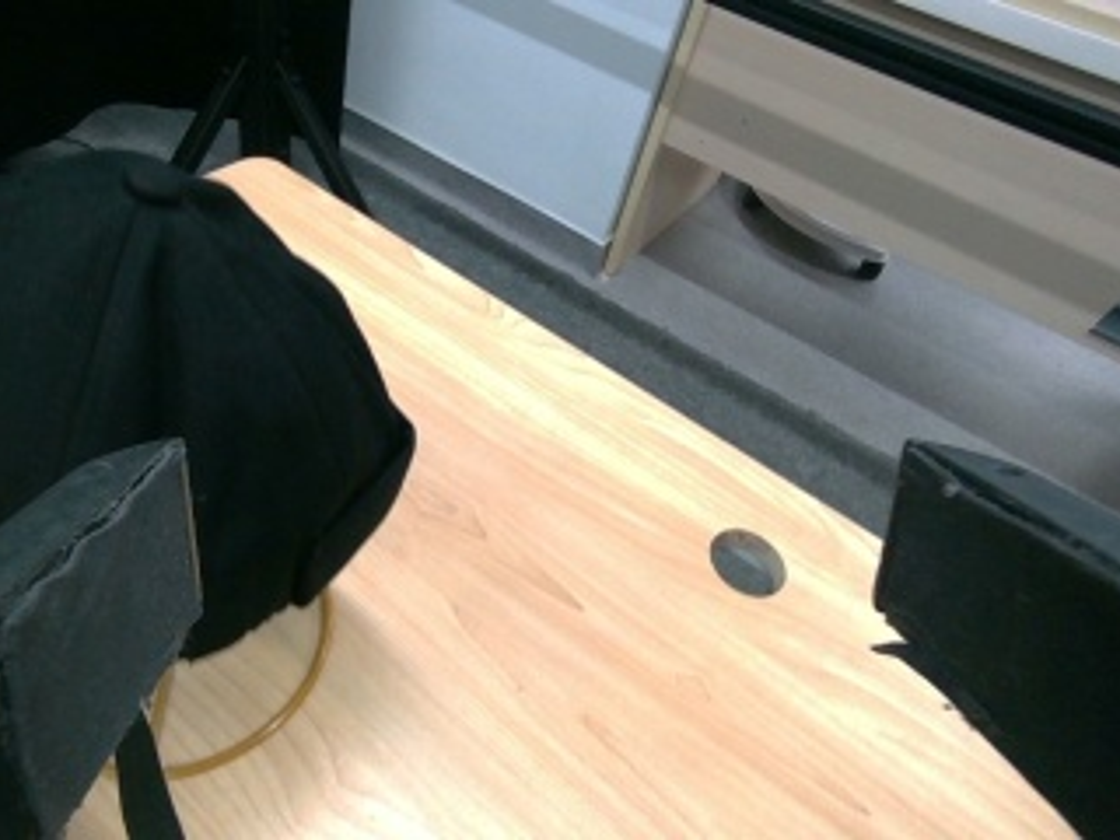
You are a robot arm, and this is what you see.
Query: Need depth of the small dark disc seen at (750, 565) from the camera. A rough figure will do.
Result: around 0.48 m
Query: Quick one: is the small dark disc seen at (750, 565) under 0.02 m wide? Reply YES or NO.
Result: NO
